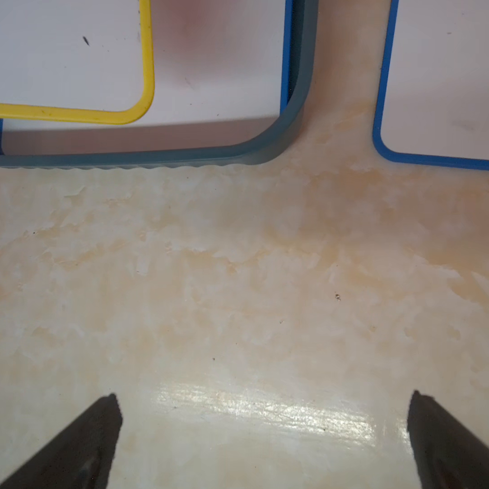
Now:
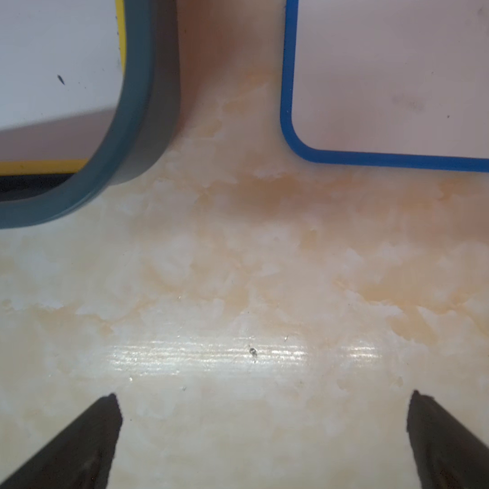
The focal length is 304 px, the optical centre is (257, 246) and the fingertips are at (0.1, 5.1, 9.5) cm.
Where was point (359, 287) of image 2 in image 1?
[424, 253]
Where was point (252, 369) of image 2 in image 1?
[336, 311]
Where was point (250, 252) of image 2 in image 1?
[343, 221]
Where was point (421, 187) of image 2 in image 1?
[474, 182]
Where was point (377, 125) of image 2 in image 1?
[442, 138]
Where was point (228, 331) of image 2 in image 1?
[320, 278]
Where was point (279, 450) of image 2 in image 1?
[351, 386]
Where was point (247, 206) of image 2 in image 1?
[344, 189]
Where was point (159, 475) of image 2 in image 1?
[250, 397]
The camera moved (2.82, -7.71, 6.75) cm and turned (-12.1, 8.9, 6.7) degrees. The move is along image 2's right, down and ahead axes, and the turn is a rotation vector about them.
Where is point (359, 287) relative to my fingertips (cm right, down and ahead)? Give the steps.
Same point in image 1: (424, 253)
Lens distortion: small
With the camera's turn undone = (424, 253) rotated by (12.1, -8.9, -6.7) degrees = (366, 174)
Parallax in y = 174 - 287 = -113 px
Pixels from centre = 174 - 246 = -72 px
Depth = (focal length · move down - pixels from centre · move ahead) / parallax = (304 · (-7.71) - (-72) · 6.75) / (-113) = (-2343.84 - (-486)) / (-113) = -1857.84 / (-113) = 16.4 cm
Right of the camera ≈ 5.5 cm
Down from the camera ≈ 2.0 cm
Offset = (right, down, depth) - fingertips = (5.5, 2.0, 16.4) - (0.1, 5.1, 9.5) = (5.4, -3.1, 6.9) cm
Is that point where the fingertips would close? no
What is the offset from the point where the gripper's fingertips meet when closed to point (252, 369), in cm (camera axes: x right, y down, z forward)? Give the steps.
Same point in image 1: (336, 311)
Lens distortion: small
With the camera's turn undone = (336, 311) rotated by (12.1, -8.9, -6.7) degrees = (289, 239)
Parallax in y = 239 - 369 = -130 px
Pixels from centre = 239 - 246 = -7 px
Depth = (focal length · move down - pixels from centre · move ahead) / parallax = (304 · (-7.71) - (-7) · 6.75) / (-130) = (-2343.84 - (-47.25)) / (-130) = -2296.59 / (-130) = 17.7 cm
Right of the camera ≈ -0.3 cm
Down from the camera ≈ 6.6 cm
Offset = (right, down, depth) - fingertips = (-0.3, 6.6, 17.7) - (0.1, 5.1, 9.5) = (-0.4, 1.5, 8.2) cm
Is that point where the fingertips would close? no
